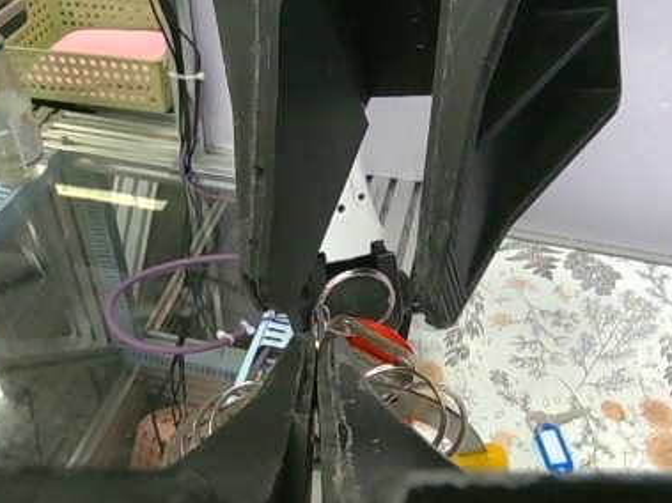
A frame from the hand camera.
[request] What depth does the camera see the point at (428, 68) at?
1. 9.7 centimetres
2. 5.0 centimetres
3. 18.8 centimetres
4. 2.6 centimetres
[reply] 3.
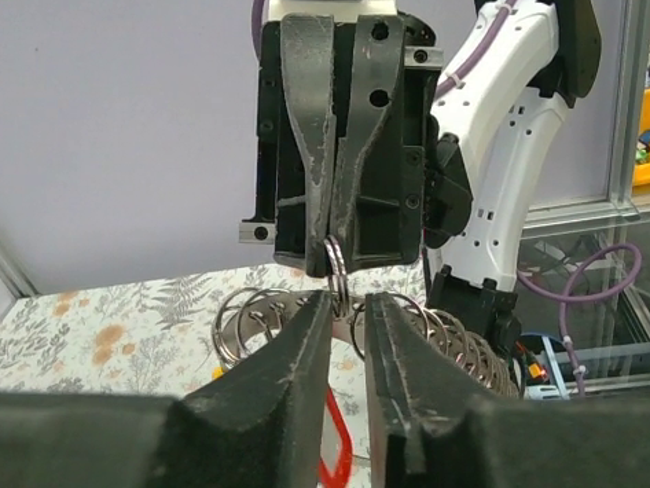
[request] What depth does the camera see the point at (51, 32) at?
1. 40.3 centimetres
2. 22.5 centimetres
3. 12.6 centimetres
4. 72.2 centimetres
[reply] 4.
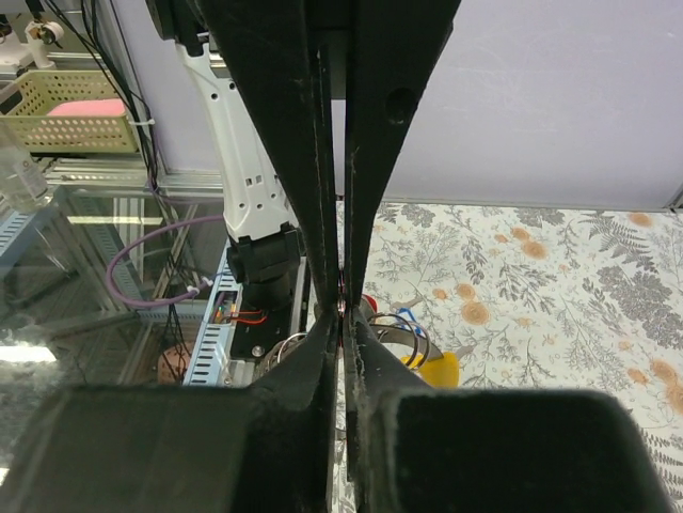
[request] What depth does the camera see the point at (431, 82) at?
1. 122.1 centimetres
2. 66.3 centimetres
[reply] 2.
